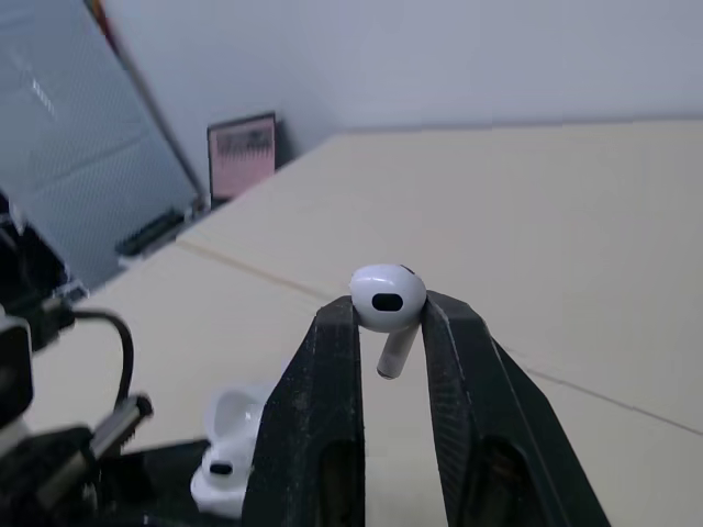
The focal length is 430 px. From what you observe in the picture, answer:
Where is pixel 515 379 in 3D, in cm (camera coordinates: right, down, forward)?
(2.6, 1.8, 6.8)

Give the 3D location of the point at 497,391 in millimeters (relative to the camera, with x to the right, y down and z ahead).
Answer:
(22, 19, 65)

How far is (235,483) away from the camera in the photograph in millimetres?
120

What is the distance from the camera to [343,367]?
6.9 cm

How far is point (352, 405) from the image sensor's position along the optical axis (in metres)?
0.06

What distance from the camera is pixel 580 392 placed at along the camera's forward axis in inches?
9.85

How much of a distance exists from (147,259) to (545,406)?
0.73 metres

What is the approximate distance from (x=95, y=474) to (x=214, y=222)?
24.75 inches

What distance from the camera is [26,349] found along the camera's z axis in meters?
0.15

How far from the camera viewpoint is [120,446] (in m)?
0.16

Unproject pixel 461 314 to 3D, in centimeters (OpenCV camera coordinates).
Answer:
(2.0, 0.9, 8.1)

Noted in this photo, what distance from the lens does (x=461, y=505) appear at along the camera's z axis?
0.07 m

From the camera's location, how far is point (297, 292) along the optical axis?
18.00 inches

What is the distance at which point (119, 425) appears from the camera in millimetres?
164

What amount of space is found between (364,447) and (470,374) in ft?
0.07
